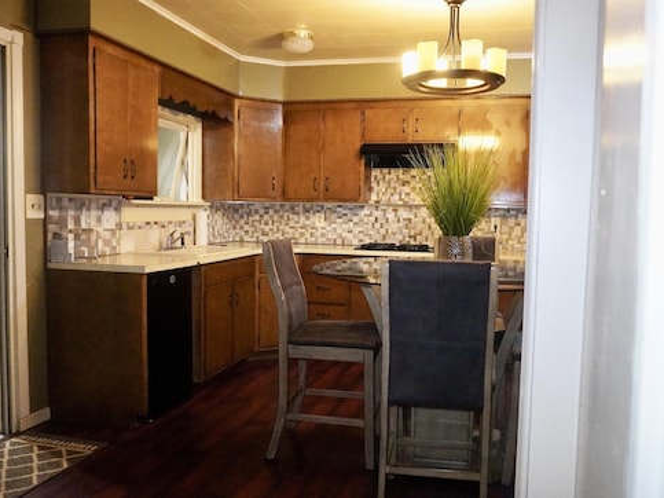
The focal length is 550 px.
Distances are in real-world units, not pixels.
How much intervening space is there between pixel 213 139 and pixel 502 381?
3214 millimetres

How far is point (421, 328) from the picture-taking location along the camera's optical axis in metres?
2.06

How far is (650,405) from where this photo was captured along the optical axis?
1.29 feet

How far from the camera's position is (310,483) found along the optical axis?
2.39 m

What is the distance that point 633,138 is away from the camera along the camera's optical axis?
424 millimetres

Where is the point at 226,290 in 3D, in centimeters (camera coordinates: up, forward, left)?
(-29, 390, 74)

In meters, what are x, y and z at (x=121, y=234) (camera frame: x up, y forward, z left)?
(0.10, 3.69, 1.38)

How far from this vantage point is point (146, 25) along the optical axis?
11.2 feet

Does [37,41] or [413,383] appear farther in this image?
[37,41]

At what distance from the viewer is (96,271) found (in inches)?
119

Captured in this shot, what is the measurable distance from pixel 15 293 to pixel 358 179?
8.94 feet

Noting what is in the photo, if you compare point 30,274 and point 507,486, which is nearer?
point 507,486

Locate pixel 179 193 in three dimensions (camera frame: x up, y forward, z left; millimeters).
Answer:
(450, 4514, 1231)

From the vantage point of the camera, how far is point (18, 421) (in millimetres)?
2921

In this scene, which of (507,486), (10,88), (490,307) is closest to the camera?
(490,307)

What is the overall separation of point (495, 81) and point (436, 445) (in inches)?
72.8

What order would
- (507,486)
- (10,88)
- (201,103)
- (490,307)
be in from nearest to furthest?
(490,307) < (507,486) < (10,88) < (201,103)

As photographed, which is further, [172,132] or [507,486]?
[172,132]

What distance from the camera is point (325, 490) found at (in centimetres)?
232

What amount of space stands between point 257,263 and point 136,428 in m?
1.66

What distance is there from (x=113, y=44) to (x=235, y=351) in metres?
2.20

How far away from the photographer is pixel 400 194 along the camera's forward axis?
16.3ft

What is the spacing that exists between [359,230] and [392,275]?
304cm
